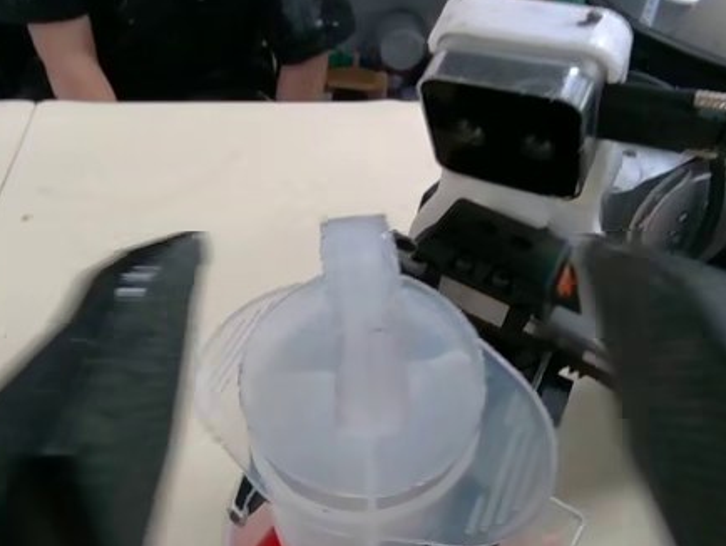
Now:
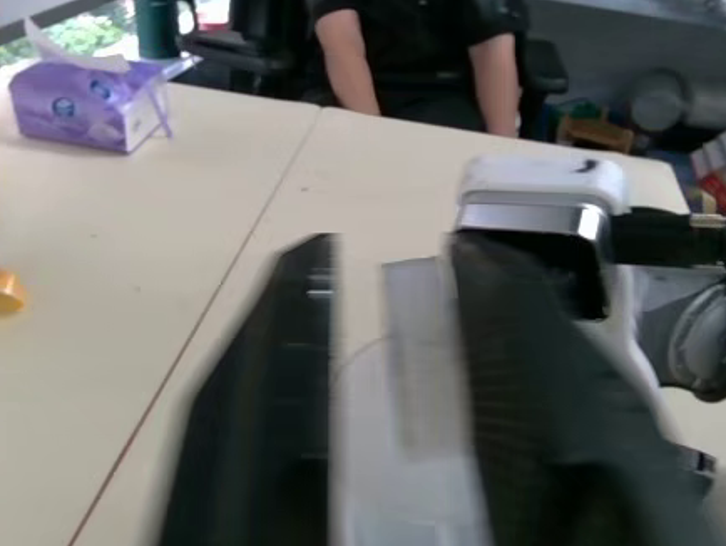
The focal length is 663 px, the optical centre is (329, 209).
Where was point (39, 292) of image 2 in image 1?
out of view
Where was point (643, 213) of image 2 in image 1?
moved
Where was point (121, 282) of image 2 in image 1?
out of view
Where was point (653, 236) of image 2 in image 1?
moved
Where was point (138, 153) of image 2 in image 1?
out of view
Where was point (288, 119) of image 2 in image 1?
out of view
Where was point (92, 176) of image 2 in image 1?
out of view
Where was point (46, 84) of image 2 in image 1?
out of view
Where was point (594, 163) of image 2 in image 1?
moved
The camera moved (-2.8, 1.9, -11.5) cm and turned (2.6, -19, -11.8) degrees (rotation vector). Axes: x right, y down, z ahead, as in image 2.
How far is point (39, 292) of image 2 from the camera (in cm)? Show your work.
In image 1: out of view, so can't triangulate
Depth: about 46.7 cm
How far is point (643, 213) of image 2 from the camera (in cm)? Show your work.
In image 1: it moved, so can't triangulate
Depth: about 17.6 cm
